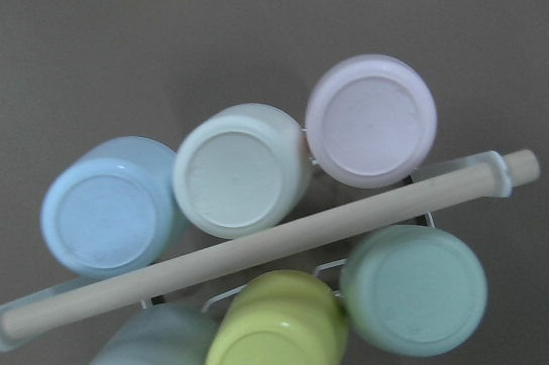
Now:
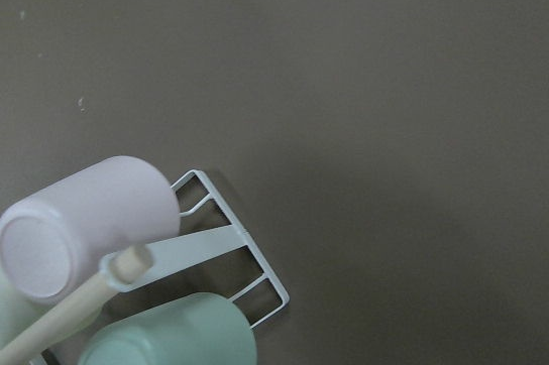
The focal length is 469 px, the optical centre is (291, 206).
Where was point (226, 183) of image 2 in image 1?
hidden
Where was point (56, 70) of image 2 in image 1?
out of view
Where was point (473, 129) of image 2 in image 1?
out of view
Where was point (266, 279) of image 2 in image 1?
hidden
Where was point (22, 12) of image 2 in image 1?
out of view
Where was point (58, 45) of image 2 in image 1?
out of view
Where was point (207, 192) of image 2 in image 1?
hidden
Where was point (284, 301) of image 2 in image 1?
hidden
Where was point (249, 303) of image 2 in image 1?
hidden
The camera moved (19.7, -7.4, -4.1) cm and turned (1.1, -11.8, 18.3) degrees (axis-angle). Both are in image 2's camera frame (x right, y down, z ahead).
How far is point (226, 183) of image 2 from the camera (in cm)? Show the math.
Same point in image 1: hidden, so can't triangulate
Depth: about 38.3 cm
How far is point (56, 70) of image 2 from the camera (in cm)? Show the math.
Same point in image 1: out of view, so can't triangulate
Depth: about 41.8 cm
